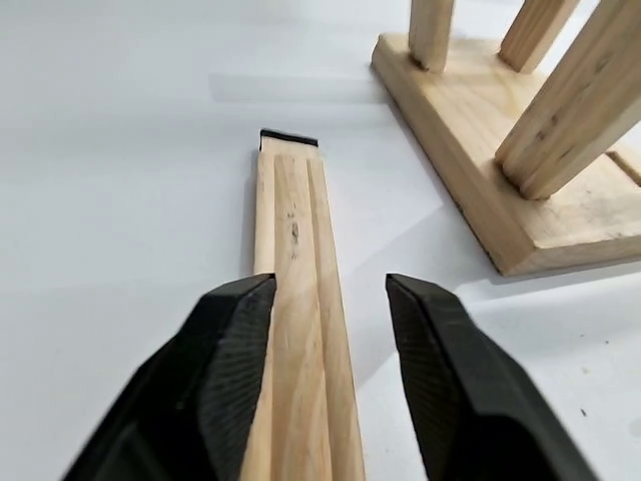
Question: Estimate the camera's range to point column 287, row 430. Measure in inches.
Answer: roughly 3.9 inches

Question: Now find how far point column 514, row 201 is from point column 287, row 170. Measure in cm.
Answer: roughly 12.3 centimeters

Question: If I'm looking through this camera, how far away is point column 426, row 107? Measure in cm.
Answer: roughly 21.4 centimeters

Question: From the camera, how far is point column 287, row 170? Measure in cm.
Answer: roughly 17.0 centimeters

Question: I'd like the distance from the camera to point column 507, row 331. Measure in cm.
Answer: roughly 14.6 centimeters

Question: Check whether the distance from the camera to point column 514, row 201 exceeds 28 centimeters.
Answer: no

